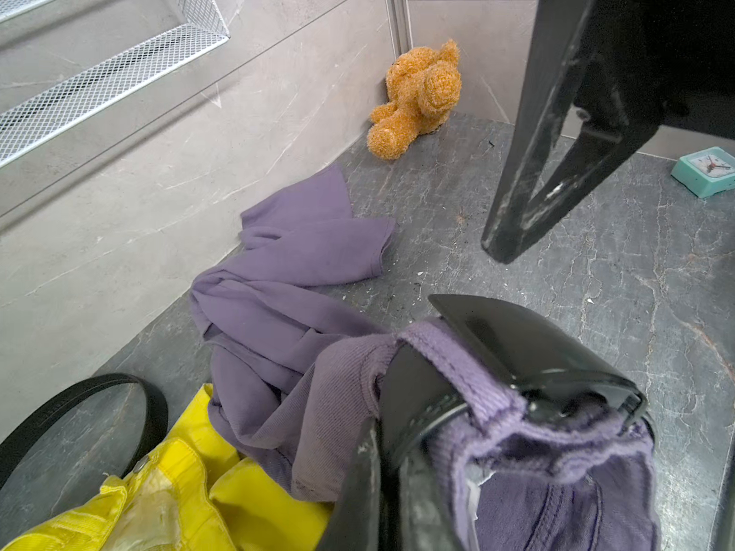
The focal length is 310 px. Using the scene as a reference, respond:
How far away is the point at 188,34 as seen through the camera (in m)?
0.401

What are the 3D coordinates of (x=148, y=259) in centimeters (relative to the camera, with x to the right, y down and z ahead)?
(-35.5, -2.6, 53.3)

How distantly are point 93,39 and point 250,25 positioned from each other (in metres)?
0.208

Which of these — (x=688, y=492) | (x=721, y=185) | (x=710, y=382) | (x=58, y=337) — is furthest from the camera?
(x=58, y=337)

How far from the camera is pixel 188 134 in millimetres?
498

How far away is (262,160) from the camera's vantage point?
1.962 feet

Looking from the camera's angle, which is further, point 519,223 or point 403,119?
point 403,119

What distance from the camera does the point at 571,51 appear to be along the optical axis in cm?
7.9

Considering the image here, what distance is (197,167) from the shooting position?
527mm

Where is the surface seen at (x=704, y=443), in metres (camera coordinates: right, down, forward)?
(0.323, 0.151, 0.275)

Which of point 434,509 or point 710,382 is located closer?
point 434,509

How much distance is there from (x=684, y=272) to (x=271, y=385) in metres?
0.542

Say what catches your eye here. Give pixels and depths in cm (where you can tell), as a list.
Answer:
- belt [513,343]
- purple trousers [285,311]: 44.9 cm

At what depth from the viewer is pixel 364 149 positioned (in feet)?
2.241

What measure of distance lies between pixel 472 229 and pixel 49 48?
56.9 cm

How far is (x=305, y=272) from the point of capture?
49.2 cm

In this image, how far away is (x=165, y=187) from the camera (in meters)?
0.508

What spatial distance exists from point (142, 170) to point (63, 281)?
0.181m
